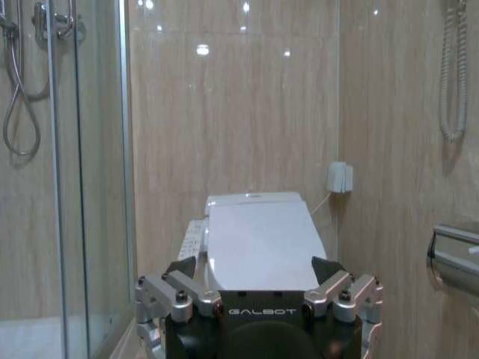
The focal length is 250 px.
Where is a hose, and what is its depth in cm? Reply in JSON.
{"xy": [458, 132], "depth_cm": 65.5}
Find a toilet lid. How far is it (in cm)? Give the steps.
Pixel: (263, 244)
Opposite edges: (208, 244), (322, 244)
Size in pixels = 322 - 208 = 114 px
Actual size: about 37.2 cm
Depth = focal length * actual size / size in pixels = 250 * 37.2 / 114 = 81.6 cm
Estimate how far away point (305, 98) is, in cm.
132.9
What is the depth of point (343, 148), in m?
1.294
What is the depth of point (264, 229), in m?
0.856
